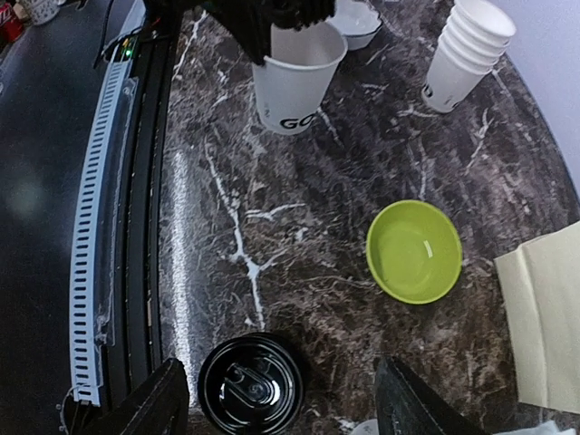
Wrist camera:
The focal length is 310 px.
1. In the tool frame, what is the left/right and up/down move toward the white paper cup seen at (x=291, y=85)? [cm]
0.7 cm to the right / 8.2 cm up
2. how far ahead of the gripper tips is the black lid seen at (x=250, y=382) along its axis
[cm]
~9.8 cm
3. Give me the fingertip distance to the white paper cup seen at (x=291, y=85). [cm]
~22.3 cm
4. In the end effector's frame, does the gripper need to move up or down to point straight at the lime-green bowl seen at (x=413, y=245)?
down
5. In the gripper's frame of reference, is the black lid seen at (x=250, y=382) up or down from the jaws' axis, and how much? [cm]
15.0 cm down
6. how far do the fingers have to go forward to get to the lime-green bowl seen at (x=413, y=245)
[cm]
~23.8 cm
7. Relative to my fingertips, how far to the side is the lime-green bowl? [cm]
15.6 cm to the right
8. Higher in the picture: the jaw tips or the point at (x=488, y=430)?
the jaw tips
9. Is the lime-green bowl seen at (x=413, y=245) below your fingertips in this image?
no
